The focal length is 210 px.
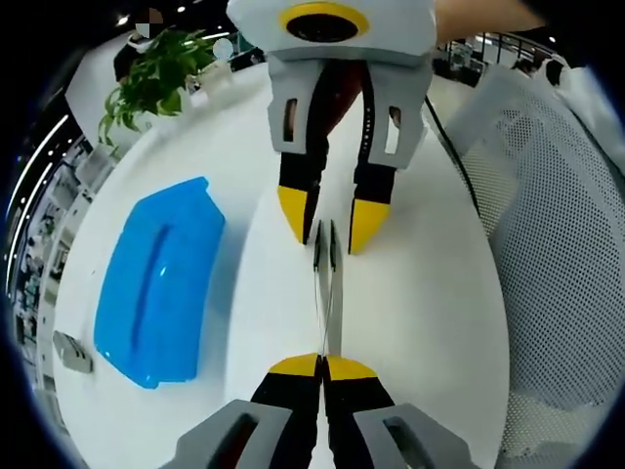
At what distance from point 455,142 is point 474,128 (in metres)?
0.037

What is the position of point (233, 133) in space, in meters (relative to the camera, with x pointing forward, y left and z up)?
(0.287, 0.155, 0.211)

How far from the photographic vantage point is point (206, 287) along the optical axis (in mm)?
151

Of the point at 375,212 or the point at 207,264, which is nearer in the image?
the point at 375,212

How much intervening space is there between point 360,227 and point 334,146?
14.8 centimetres

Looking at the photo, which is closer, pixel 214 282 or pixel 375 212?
pixel 375 212

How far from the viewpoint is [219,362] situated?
0.124 meters

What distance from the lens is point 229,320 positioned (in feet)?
0.456

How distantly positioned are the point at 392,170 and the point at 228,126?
0.369 meters

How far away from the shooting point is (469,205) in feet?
0.526

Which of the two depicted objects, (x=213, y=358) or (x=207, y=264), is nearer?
(x=213, y=358)

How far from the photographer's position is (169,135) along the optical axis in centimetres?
40.6

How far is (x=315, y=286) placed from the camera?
0.144 metres

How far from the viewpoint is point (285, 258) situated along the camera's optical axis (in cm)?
15.8

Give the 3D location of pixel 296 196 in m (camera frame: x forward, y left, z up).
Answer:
(0.125, 0.017, 0.036)

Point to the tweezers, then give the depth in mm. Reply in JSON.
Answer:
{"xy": [324, 283], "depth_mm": 144}

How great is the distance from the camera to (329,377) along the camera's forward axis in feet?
0.269

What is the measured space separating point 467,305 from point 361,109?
1.026 feet
